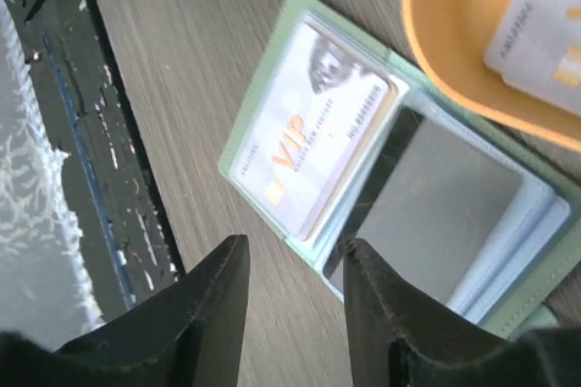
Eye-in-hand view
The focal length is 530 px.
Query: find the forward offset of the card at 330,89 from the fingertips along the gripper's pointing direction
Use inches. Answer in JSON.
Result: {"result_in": 3.6}
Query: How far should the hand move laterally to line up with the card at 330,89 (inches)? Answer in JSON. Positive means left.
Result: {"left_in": -0.6}
